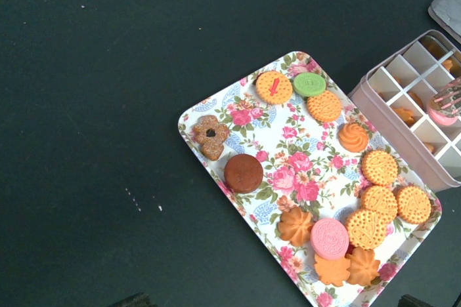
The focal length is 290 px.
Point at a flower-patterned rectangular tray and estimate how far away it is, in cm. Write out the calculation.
Pixel: (315, 180)
Endpoints: (237, 81), (394, 275)
Size in pixels = sqrt((394 - 237)**2 + (275 - 81)**2) = 250 px
Real size ~ 29.7 cm
Distance = focal length * real size / size in pixels = 290 * 29.7 / 250 = 34.5 cm
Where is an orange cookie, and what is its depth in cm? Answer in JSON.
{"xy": [323, 105], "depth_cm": 38.1}
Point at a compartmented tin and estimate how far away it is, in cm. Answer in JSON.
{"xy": [429, 62], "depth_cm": 41.0}
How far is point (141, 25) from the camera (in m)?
0.38
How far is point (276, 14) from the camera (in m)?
0.44
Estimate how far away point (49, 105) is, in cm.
31.6
